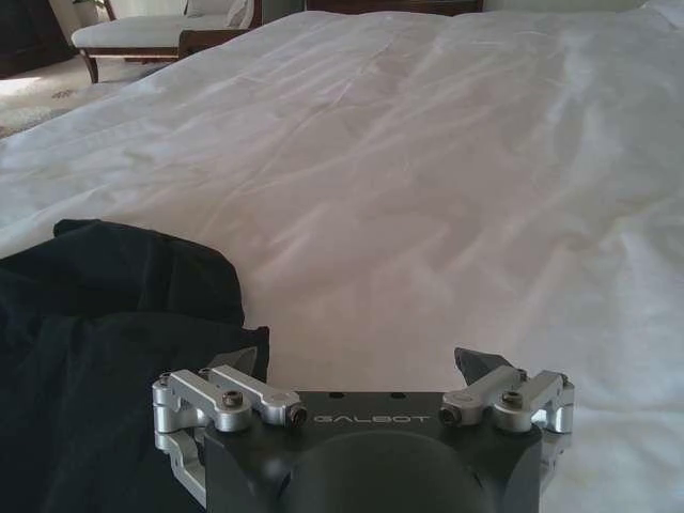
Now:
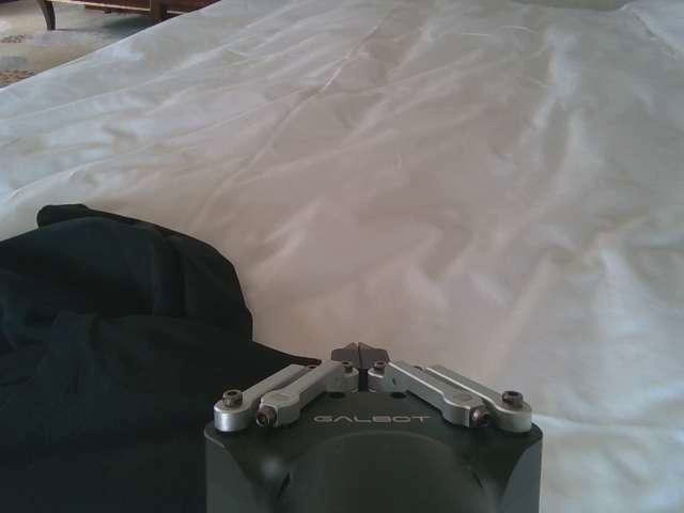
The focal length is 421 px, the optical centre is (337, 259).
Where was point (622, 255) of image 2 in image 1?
[644, 238]
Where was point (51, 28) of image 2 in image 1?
[95, 81]
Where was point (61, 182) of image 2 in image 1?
[81, 201]
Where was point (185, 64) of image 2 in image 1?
[203, 93]
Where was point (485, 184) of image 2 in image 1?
[495, 178]
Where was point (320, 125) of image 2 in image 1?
[328, 136]
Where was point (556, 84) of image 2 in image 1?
[570, 81]
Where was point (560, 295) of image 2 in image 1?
[576, 281]
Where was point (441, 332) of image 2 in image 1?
[447, 323]
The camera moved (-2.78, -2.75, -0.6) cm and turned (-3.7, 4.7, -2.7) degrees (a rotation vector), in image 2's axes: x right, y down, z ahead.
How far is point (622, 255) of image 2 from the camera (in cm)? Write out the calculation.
Same point in image 1: (644, 238)
Lens distortion: small
With the camera's turn undone = (644, 238) rotated by (3.7, -4.7, 2.7) degrees = (596, 225)
Parallax in y = 225 − 255 = -30 px
Pixels from centre = 225 − 259 = -34 px
Depth = (focal length × move down − pixels from centre × move ahead) ÷ parallax = (421 × (-2.75) − (-34) × (-0.6)) ÷ (-30) = (-1157.75 − 20.4) ÷ (-30) = -1178.15 ÷ (-30) = 39.3 cm
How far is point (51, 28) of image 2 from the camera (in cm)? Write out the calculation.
Same point in image 1: (95, 81)
Lens distortion: small
With the camera's turn undone = (95, 81) rotated by (3.7, -4.7, 2.7) degrees = (48, 24)
Parallax in y = 24 − 28 = -4 px, too small to triangulate
Estimated depth ≈ 314.9 cm
